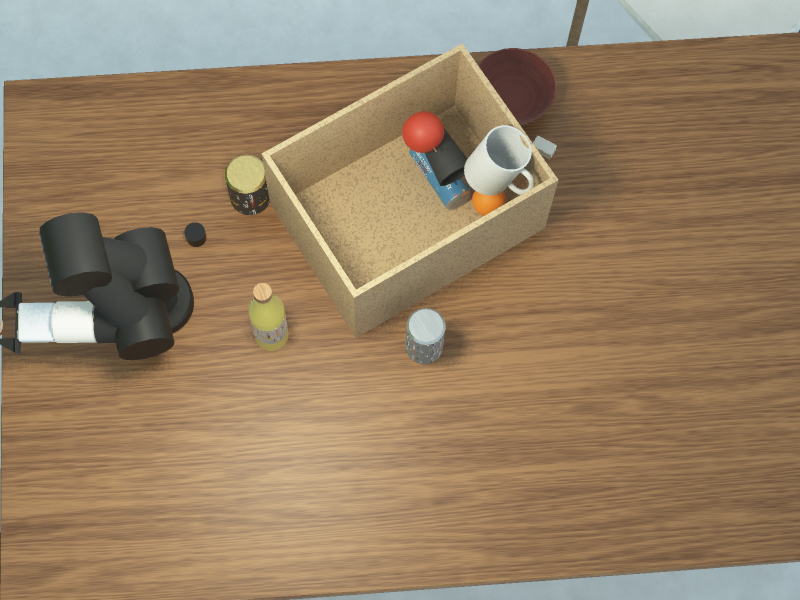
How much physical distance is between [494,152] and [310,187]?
1.152ft

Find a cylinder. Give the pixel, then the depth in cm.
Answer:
(195,234), 274.9 cm

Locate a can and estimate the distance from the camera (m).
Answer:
(247, 184), 2.693 m

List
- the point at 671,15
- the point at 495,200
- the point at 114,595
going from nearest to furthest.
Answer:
1. the point at 114,595
2. the point at 495,200
3. the point at 671,15

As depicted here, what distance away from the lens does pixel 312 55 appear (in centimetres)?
392.3

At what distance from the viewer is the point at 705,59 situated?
290.8 cm

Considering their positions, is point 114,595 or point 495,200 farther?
point 495,200

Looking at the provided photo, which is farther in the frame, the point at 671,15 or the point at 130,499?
the point at 671,15

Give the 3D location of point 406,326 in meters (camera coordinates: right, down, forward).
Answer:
(0.011, 0.045, 2.606)

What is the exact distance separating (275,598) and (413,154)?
825mm

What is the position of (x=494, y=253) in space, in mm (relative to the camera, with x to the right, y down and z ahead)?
(168, -83, 2751)

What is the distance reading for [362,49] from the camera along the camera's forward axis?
3.930 meters

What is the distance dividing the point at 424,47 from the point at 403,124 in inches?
46.35

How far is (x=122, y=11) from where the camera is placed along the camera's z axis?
12.978 ft

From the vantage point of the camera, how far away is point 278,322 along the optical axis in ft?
8.483

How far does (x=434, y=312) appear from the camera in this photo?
2609mm

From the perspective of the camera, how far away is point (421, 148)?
2662 mm

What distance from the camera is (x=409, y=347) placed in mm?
2656

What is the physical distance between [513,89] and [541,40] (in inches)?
43.78
